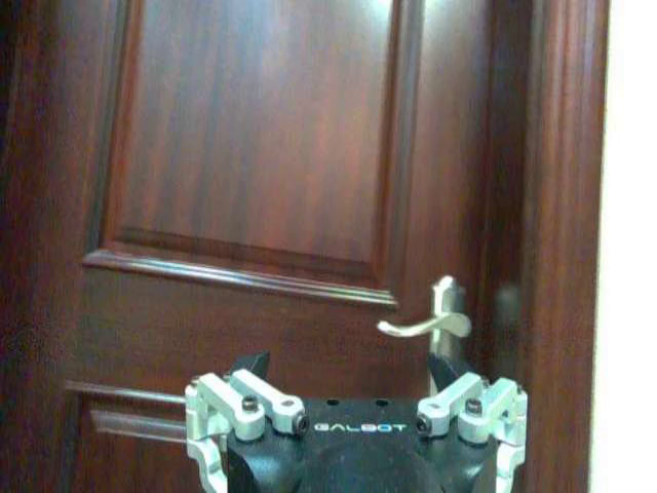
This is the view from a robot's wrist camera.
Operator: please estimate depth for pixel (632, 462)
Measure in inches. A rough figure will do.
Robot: about 15 in
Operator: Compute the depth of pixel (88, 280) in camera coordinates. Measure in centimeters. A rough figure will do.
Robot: about 45 cm
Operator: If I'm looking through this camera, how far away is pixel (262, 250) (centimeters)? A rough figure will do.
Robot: about 46 cm
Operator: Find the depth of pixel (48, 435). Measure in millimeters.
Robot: about 435 mm
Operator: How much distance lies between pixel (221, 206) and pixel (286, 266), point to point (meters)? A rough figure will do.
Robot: about 0.11 m
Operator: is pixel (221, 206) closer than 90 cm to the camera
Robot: yep
